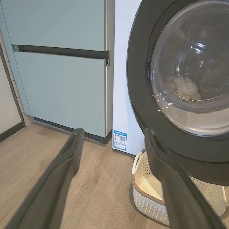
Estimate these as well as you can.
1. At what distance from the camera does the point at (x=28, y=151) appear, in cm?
86.1
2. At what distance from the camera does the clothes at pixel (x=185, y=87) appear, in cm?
51.3
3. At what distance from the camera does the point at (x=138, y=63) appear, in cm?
49.1
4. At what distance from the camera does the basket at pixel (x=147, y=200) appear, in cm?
45.8
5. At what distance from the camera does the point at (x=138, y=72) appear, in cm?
50.3
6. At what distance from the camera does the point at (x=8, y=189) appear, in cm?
66.4
